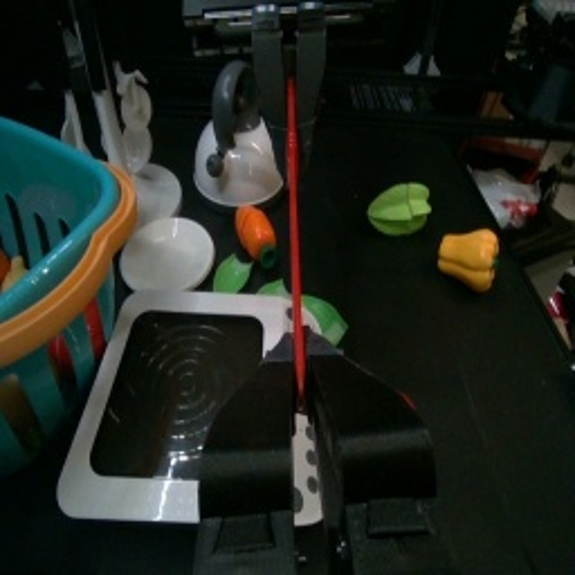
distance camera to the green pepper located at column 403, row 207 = 42.2 centimeters
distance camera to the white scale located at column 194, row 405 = 24.4 centimeters
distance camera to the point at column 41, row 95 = 55.9 centimeters
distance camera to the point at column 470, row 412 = 29.6 centimeters
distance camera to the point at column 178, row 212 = 39.7 centimeters
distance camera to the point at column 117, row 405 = 24.0 centimeters
